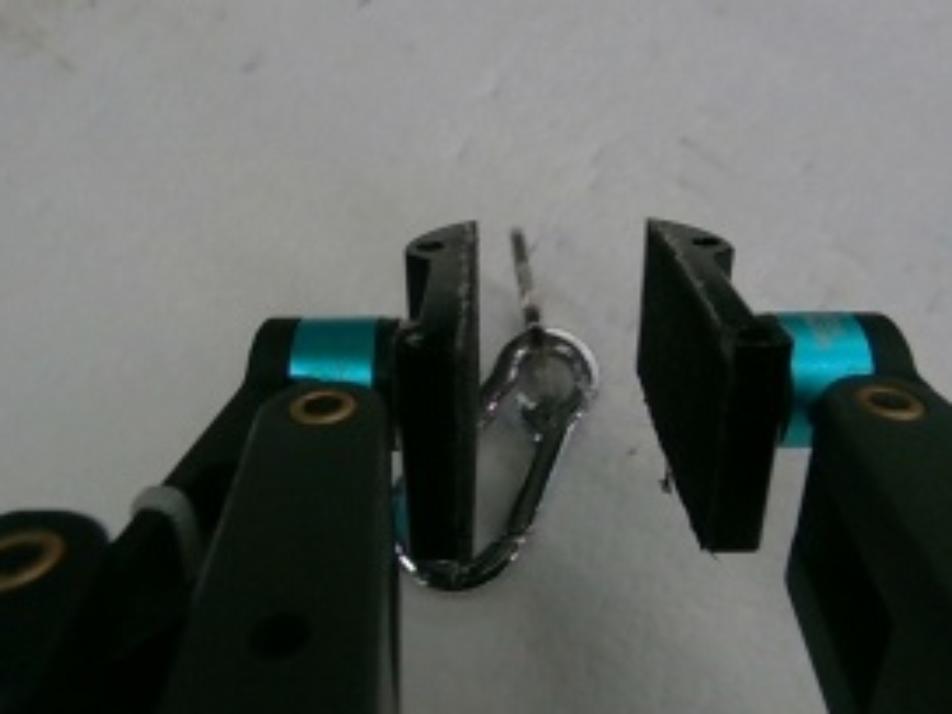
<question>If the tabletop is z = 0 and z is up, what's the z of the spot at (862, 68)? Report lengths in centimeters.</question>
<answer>0.0 cm</answer>
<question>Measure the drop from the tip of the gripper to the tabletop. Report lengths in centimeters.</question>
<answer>2.4 cm</answer>
